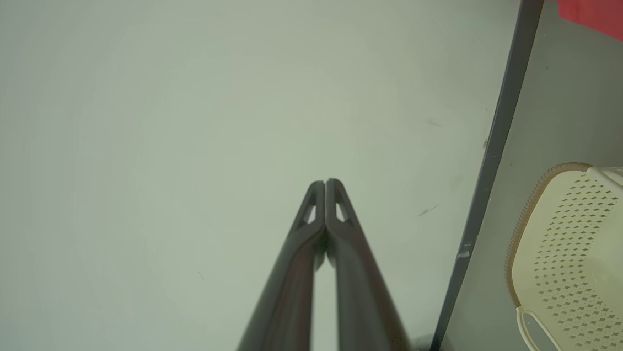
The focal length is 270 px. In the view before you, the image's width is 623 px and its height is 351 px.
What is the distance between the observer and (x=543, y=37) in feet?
1.612

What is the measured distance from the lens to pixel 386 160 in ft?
2.071

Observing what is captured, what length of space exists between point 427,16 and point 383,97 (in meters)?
0.155

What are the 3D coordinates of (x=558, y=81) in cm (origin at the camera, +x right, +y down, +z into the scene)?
(45.1, -17.2, 47.2)

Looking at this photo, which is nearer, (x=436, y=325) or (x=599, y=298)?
(x=599, y=298)

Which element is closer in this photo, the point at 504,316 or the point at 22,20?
the point at 22,20

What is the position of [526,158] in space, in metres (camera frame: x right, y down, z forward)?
(0.468, -0.038, 0.573)

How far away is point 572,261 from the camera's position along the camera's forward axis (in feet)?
1.457

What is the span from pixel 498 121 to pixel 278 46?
0.504 metres

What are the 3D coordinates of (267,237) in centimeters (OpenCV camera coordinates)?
(-11.4, 16.4, 71.3)

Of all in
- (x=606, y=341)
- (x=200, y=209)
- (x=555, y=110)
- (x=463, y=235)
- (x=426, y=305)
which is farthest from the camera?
(x=426, y=305)

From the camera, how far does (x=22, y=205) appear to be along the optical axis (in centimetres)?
56.4

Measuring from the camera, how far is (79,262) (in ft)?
2.214

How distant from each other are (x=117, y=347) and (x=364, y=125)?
42.53 inches

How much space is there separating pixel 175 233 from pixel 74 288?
35.3 cm

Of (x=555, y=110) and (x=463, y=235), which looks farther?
(x=463, y=235)

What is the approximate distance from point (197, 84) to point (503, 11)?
57.1 cm

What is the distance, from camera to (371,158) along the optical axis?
62.4cm

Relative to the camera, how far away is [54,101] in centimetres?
46.8

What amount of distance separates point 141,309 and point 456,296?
3.408 ft

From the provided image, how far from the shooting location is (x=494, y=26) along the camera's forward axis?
1.600ft

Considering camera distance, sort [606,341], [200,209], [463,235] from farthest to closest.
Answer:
1. [463,235]
2. [200,209]
3. [606,341]

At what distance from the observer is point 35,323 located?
2.487 ft
